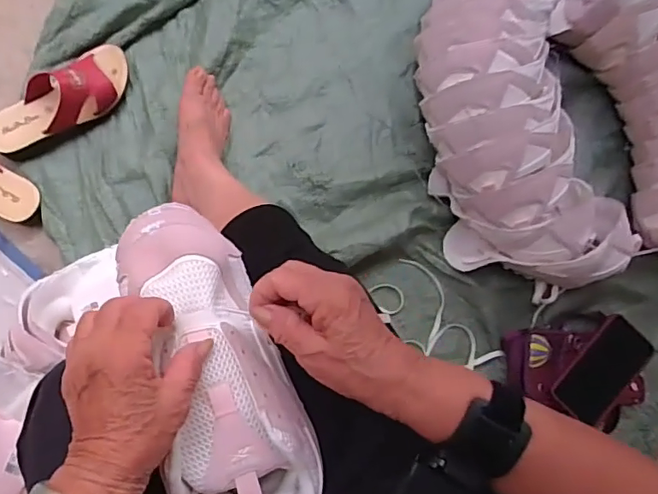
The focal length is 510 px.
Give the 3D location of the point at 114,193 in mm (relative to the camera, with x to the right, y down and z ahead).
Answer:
(-309, -75, 711)

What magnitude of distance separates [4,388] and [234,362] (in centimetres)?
32.2

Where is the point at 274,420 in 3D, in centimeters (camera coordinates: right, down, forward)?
(-3.7, 11.7, 33.3)

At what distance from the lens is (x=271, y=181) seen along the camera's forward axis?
77.7 centimetres

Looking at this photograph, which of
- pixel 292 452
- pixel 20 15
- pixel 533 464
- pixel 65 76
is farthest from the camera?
pixel 20 15

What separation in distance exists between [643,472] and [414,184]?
0.567 metres

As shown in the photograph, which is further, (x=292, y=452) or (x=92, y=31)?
(x=92, y=31)

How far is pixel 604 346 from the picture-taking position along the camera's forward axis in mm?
783

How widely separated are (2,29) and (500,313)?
874mm

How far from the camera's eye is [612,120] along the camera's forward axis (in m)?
0.877

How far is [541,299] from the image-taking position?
781 mm

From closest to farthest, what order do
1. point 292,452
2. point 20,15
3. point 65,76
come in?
point 292,452
point 65,76
point 20,15

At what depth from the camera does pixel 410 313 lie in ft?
2.540

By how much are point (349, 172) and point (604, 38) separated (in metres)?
0.419

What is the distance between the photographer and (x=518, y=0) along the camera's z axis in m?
0.743

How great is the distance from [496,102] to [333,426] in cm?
49.6

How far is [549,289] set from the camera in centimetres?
78.0

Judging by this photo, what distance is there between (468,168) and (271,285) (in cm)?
46.4

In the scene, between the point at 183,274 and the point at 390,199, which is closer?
the point at 183,274

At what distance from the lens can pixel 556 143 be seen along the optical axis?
2.416 feet

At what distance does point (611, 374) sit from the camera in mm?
782

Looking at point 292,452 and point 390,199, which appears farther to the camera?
point 390,199

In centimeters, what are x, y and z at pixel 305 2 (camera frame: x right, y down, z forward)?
(-4.3, -38.3, 86.2)
